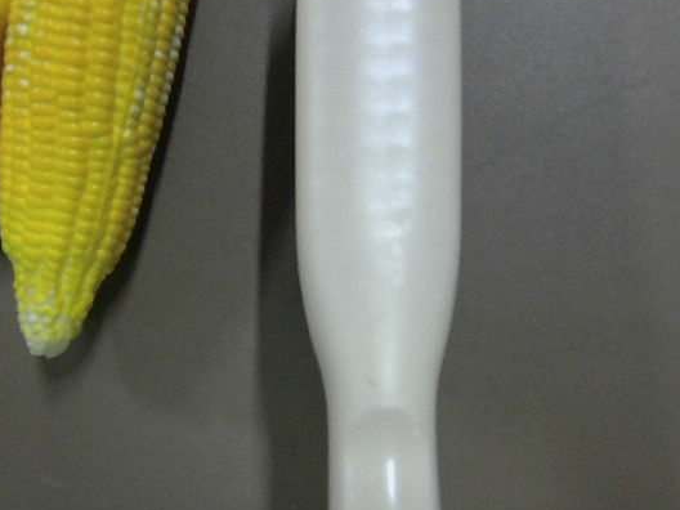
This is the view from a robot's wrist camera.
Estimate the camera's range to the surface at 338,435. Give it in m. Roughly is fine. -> 0.12m.
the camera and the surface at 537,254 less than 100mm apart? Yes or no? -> No.
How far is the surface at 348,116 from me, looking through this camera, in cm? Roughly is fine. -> 13cm.
